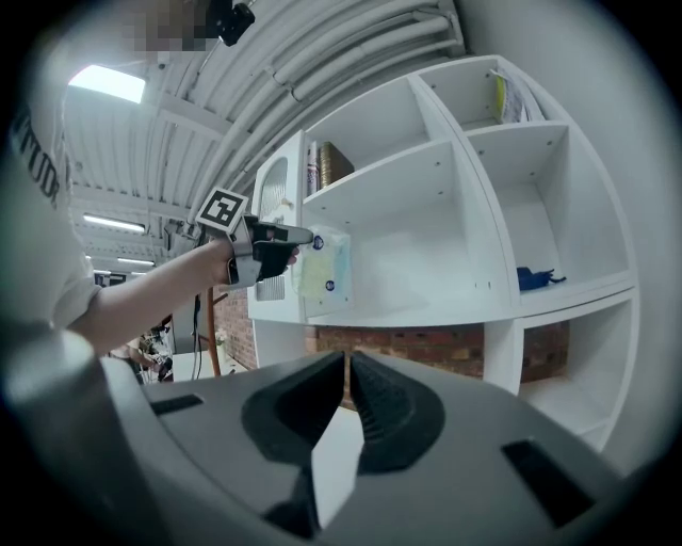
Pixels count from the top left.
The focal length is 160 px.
How much depth separates the pack seen at (325,266) from point (241,135)? approx. 26.9 in
is point (283,311) behind point (485,288) depth-wise
Yes or no? yes
Depth reading at point (394,208)? approx. 18.8 in
How much more depth does point (464,293) have than point (277,372)? approx. 12.5 in
How far from the pack seen at (325,266) is point (464,293)? approx. 15.1 in
Depth estimate for point (200,202), please. approx. 64.2 in
